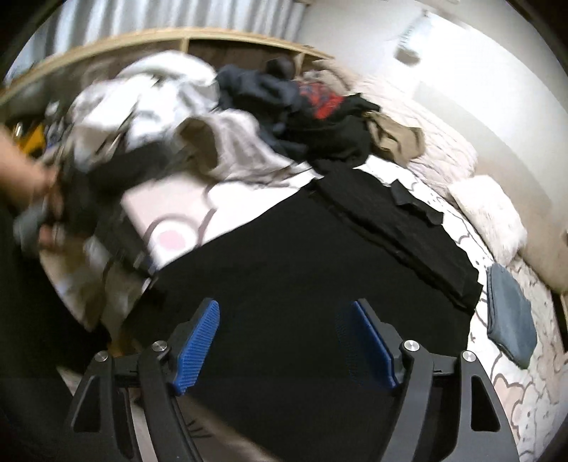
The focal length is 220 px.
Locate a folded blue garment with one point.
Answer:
(511, 316)

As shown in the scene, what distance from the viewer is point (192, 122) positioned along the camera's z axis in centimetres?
33.0

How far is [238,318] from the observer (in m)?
0.232

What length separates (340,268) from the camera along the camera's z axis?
1.002 feet

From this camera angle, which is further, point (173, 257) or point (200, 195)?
point (200, 195)

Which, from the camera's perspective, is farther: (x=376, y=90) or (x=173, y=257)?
(x=376, y=90)

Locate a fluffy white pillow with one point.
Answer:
(486, 213)

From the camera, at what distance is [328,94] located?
642mm

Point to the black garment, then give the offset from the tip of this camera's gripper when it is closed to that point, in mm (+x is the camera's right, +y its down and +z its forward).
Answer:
[302,270], offset (19, 0, 163)

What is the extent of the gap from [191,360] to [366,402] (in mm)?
210

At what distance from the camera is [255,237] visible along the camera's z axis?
12.51 inches

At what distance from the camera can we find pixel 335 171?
0.481 meters

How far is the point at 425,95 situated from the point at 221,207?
50.68 inches

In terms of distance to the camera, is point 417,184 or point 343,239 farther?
point 417,184

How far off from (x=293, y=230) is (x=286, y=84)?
0.373 metres

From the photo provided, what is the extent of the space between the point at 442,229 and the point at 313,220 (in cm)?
35.4

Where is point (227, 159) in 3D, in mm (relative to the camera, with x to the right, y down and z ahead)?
(-110, -154, 370)

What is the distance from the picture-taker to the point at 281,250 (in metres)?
0.311

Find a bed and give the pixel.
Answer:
(178, 210)

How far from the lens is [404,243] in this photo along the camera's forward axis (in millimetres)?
361

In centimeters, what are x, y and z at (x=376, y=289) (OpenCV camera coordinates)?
(12.8, 6.5, 29.0)
